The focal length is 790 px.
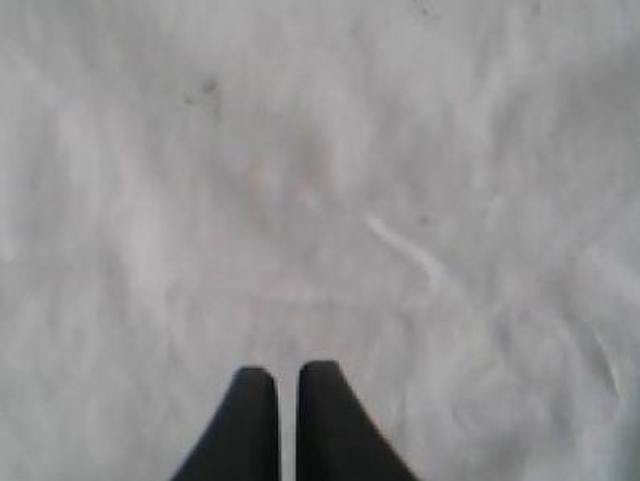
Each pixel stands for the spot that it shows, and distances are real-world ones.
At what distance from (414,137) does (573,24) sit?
1.43 inches

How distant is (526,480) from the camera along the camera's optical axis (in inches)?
6.04

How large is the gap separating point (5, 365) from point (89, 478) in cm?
3.6

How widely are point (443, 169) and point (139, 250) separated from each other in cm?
7.4

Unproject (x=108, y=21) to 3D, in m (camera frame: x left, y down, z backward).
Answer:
(0.051, -0.053, -0.189)

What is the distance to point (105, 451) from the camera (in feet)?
0.604

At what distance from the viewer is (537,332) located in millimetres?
152

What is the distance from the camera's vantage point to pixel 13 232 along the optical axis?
195 mm

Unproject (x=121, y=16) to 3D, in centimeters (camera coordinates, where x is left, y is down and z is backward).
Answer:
(4.8, -5.4, -18.8)

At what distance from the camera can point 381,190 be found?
161 mm

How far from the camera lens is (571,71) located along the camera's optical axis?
0.152 metres

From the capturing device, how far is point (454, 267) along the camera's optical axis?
0.512ft

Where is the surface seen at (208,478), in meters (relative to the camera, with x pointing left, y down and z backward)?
(0.012, 0.025, -0.086)

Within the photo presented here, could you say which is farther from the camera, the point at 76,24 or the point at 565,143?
the point at 76,24

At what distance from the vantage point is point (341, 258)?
0.164 meters

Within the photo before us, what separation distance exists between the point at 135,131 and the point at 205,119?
19 millimetres

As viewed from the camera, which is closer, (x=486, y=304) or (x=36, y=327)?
(x=486, y=304)

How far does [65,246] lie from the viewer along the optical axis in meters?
0.191

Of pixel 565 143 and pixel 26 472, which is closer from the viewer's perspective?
pixel 565 143

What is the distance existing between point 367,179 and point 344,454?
0.265 feet

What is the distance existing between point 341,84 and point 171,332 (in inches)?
2.65
